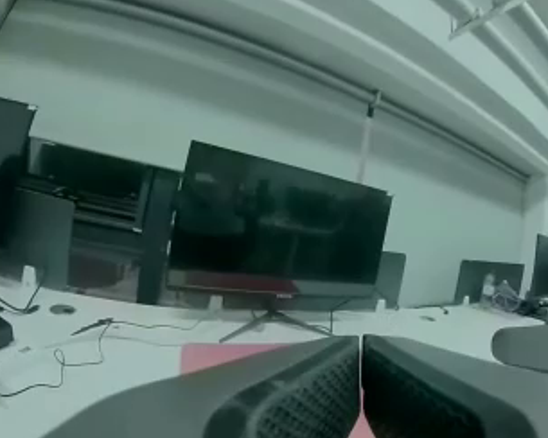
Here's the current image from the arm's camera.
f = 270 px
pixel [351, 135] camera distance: 1293 millimetres
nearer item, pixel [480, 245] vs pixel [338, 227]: pixel [338, 227]
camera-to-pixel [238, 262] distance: 738 millimetres
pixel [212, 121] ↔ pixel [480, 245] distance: 1927 millimetres
